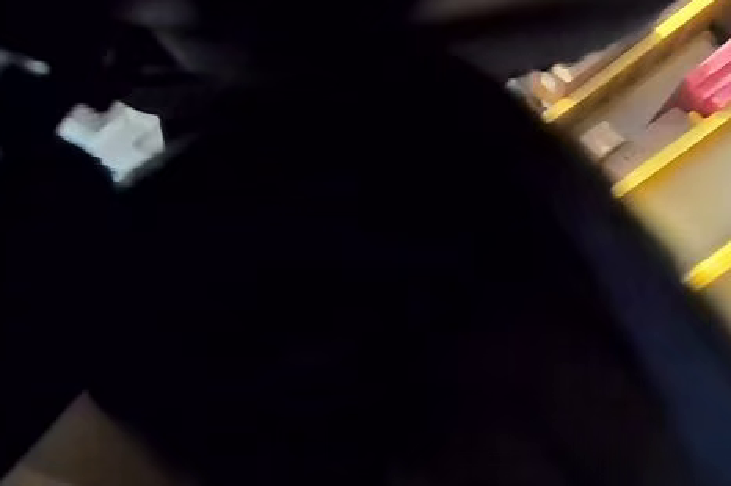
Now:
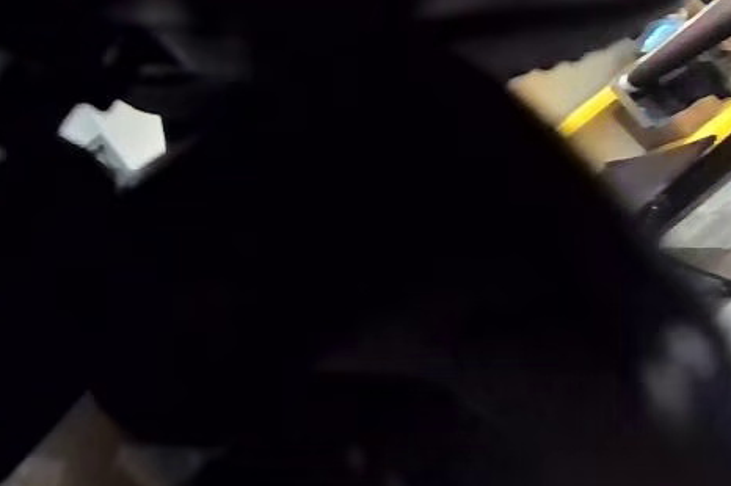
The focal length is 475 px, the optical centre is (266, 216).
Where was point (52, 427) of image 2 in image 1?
on the gripper
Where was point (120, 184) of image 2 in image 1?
on the gripper
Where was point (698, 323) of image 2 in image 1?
on the gripper
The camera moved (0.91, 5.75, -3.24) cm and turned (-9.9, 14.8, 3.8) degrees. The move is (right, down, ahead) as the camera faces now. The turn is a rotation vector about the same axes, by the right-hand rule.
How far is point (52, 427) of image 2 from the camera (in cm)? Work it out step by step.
Match in image 1: it moves with the camera, so can't triangulate
Depth ≈ 4.9 cm
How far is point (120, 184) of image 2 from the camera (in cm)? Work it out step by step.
Match in image 1: it moves with the camera, so can't triangulate
Depth ≈ 5.5 cm
